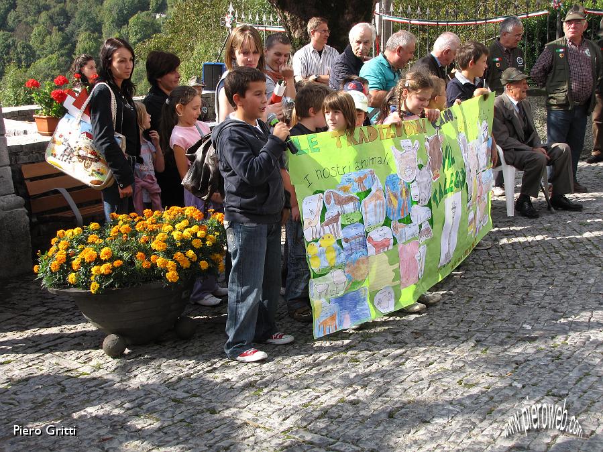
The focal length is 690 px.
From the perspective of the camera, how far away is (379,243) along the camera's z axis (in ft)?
16.0

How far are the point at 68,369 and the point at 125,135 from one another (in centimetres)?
202

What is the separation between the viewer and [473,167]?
6.37m

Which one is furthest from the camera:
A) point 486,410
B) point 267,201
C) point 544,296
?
point 544,296

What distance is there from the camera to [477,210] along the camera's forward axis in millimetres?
6539

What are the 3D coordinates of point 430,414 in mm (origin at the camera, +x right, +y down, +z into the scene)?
(682, 997, 3641)

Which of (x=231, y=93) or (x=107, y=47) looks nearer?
(x=231, y=93)

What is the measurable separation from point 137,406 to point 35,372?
3.19 feet

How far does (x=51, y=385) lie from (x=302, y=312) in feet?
6.04

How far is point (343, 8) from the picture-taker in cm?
971

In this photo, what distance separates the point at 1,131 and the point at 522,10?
11141 millimetres

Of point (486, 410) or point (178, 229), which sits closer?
point (486, 410)

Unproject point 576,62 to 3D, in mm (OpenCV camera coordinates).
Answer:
(3670, -2180, 9172)

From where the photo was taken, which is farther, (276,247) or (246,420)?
(276,247)

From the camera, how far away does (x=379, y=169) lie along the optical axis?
4.89 m

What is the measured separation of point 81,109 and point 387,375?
325cm

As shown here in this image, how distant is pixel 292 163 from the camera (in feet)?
14.5

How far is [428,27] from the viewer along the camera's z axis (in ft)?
42.0

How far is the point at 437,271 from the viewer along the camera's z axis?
5.65m

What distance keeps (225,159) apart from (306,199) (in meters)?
0.59

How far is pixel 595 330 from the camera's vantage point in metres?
4.70

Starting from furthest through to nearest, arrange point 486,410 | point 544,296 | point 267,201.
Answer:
point 544,296 > point 267,201 > point 486,410

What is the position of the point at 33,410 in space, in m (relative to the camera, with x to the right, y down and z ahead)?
(-1.52, 1.04, 3.90)
